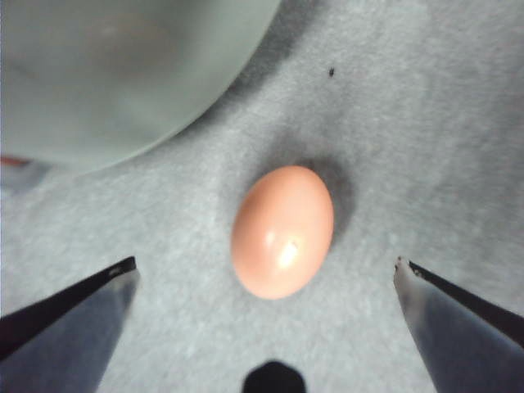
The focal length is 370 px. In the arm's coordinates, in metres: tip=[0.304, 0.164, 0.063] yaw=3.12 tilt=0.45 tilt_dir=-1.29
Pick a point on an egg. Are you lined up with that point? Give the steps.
Egg: at (282, 228)
Where the gripper would land: (273, 260)
Gap right in the picture ≈ 0.004 m
Gap up in the picture ≈ 0.013 m
Picture right, in the arm's axes = (cos(yaw), sin(yaw)) = (cos(3.12), sin(3.12)) = (-1.000, 0.022)
Picture up, in the arm's axes = (-sin(yaw), cos(yaw)) = (-0.022, -1.000)
Move = gap right × picture right + gap up × picture up = 0.004 × (-1.000, 0.022) + 0.013 × (-0.022, -1.000) = (-0.004, -0.013) m
Goal = tip + move = (0.304, 0.164) + (-0.004, -0.013) = (0.300, 0.151) m
Distance to move = √((-0.004)² + (-0.013)²) = 0.014 m
Lined up (within 0.02 m)? 0.014 < 0.02, so yes
